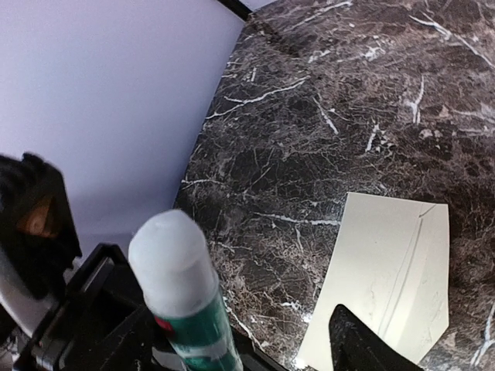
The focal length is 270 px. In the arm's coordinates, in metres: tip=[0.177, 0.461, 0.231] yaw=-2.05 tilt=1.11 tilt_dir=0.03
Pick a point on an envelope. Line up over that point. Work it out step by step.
Envelope: pixel (387, 272)
Going straight down, the gripper lands at: (241, 320)
Gap right in the image ≈ 0.005 m
Gap up in the image ≈ 0.029 m
Image right, in the arm's axes = (cos(yaw), sin(yaw)) = (cos(-2.05), sin(-2.05)) = (-0.461, -0.887)
Image up, in the arm's axes = (-sin(yaw), cos(yaw)) = (0.887, -0.461)
Move = gap right × image right + gap up × image up = 0.005 × (-0.461, -0.887) + 0.029 × (0.887, -0.461) = (0.023, -0.018) m
New position = tip + move = (0.177, 0.461) + (0.023, -0.018) = (0.200, 0.443) m
Length of the move = √(0.023² + (-0.018)²) = 0.029 m
Lined up before moving (within 0.02 m)? 0.029 ≥ 0.02, so no
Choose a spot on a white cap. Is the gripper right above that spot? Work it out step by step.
White cap: pixel (168, 258)
Going straight down, the gripper lands at: (241, 320)
Gap right in the image ≈ 0.020 m (as if seen from straight overhead; perspective puts the point's pixel left of the landing spot)
Gap up in the image ≈ 0.016 m
Image right, in the arm's axes = (cos(yaw), sin(yaw)) = (cos(-2.05), sin(-2.05)) = (-0.461, -0.887)
Image up, in the arm's axes = (-sin(yaw), cos(yaw)) = (0.887, -0.461)
Move = gap right × image right + gap up × image up = 0.020 × (-0.461, -0.887) + 0.016 × (0.887, -0.461) = (0.005, -0.025) m
New position = tip + move = (0.177, 0.461) + (0.005, -0.025) = (0.182, 0.436) m
Length of the move = √(0.005² + (-0.025)²) = 0.025 m
Lined up (within 0.02 m)? 0.025 ≥ 0.02, so no
